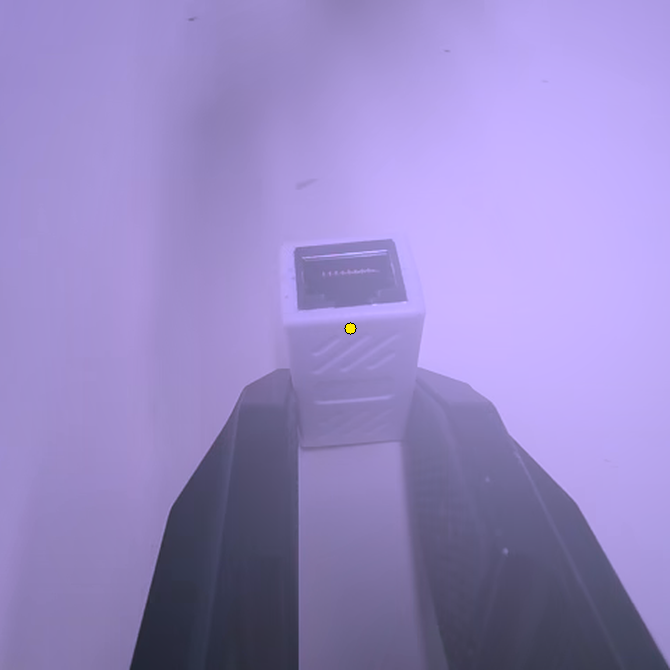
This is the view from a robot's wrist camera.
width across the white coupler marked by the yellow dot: 1.9 centimeters
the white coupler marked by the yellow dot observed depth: 8.0 centimeters
